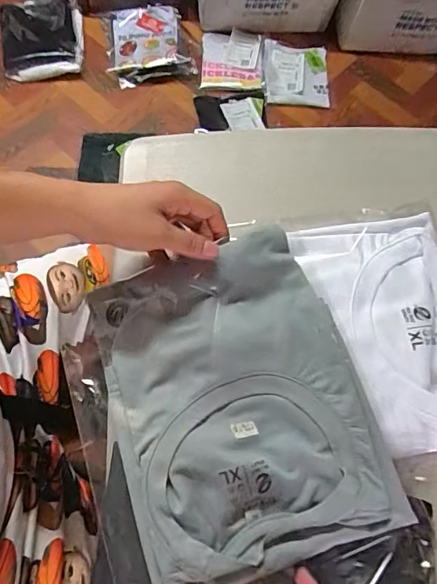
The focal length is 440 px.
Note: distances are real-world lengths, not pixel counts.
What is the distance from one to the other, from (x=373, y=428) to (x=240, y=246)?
180 mm

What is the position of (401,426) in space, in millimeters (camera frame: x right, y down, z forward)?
(151, 110, 389)

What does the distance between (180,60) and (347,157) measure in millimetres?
1077

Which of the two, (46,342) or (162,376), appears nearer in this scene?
(162,376)

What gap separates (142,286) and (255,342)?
10.9cm

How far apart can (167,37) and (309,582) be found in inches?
58.04

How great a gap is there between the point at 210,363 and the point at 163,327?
49 mm

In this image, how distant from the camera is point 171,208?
1.181ft

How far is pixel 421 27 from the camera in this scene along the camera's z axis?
1382 mm

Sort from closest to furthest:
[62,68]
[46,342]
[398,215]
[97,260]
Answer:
1. [398,215]
2. [46,342]
3. [97,260]
4. [62,68]

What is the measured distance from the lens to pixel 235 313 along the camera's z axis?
0.384m

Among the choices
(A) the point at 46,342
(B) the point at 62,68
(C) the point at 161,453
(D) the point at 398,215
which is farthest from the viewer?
(B) the point at 62,68

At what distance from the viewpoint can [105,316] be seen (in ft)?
1.301

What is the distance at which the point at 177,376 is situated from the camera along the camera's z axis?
14.65 inches

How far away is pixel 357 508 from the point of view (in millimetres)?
349

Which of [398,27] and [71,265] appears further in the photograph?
[398,27]

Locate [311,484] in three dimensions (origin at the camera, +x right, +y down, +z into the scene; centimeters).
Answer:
(7.0, 14.6, 35.4)

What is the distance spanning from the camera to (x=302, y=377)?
375 mm

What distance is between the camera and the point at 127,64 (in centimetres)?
134.2

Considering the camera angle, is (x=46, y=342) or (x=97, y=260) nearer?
(x=46, y=342)

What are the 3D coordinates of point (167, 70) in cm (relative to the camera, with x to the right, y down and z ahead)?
(-15.9, -69.0, 134.2)

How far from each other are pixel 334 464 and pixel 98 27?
1.585 m

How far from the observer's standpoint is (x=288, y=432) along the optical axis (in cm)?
36.7
